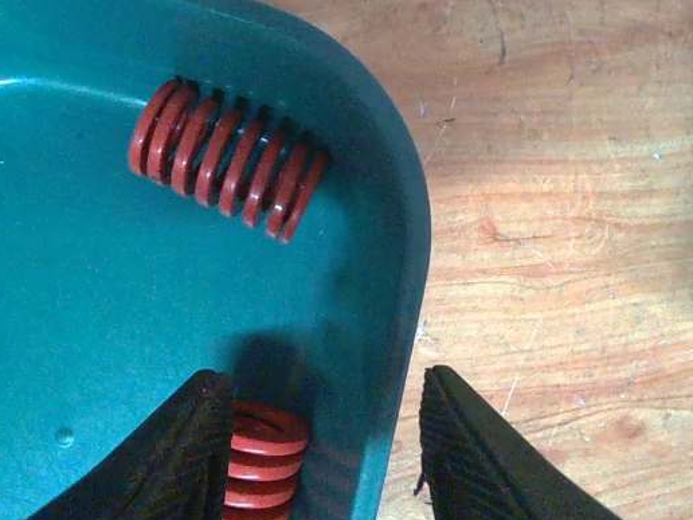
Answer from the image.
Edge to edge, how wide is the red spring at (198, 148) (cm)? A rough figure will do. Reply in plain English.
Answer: To fit around the red spring at (198, 148), the fingers should spread 3 cm.
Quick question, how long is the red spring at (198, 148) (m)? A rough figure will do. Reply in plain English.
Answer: The maximum extent of the red spring at (198, 148) is roughly 0.05 m.
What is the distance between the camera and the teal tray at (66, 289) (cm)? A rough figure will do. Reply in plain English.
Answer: The estimated depth of the teal tray at (66, 289) from the camera is 16 cm.
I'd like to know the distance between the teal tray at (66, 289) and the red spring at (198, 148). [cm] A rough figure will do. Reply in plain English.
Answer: distance from the teal tray at (66, 289) to the red spring at (198, 148) is roughly 6 cm
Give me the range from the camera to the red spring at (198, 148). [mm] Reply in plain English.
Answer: In this image, the depth of the red spring at (198, 148) is roughly 143 mm.
